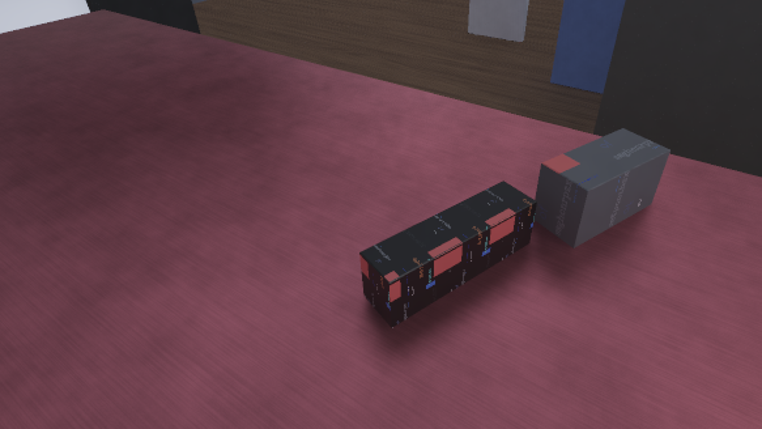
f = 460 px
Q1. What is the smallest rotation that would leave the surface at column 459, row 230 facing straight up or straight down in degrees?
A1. About 0 deg.

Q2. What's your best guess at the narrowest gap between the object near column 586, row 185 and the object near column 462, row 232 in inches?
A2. About 1.1 inches.

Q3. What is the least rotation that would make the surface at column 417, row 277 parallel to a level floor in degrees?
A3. About 90 deg.

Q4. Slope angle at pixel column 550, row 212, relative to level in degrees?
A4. About 90 deg.

